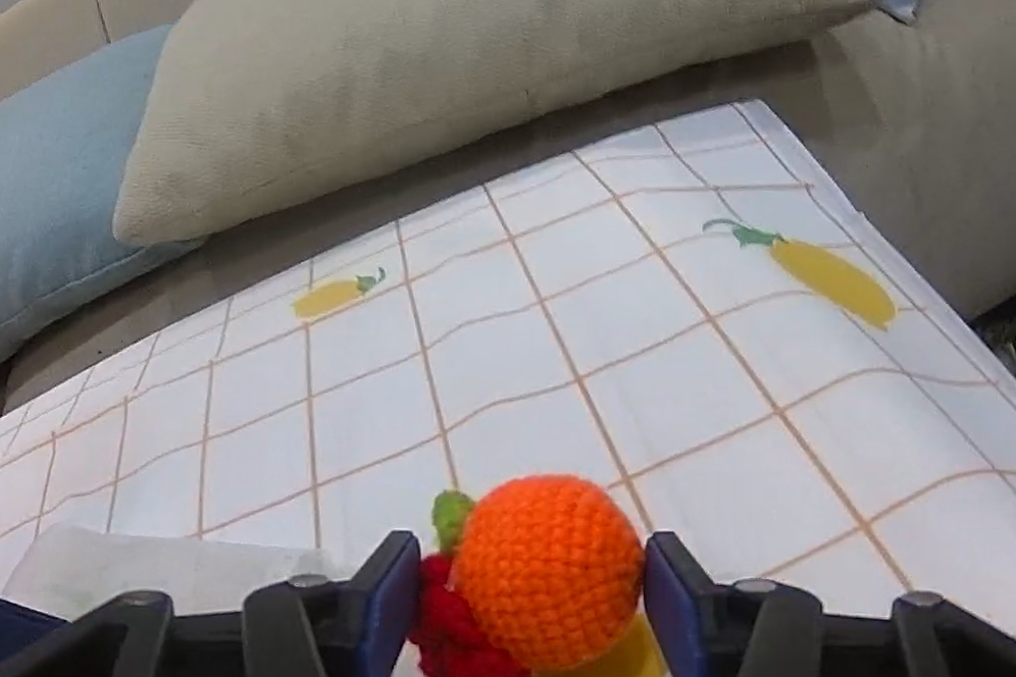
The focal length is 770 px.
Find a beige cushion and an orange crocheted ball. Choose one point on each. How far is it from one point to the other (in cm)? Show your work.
Beige cushion: pixel (463, 10), depth ≈ 35.8 cm
Orange crocheted ball: pixel (548, 563), depth ≈ 12.5 cm
Difference across the image ≈ 21.8 cm
Depth difference = 35.8 − 12.5 = 23.3 cm
Distance = √(difference across the image² + depth difference²) = √(21.8² + 23.3²) = 31.9 cm
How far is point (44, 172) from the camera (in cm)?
41.3
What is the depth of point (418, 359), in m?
0.282
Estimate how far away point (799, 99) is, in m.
0.430
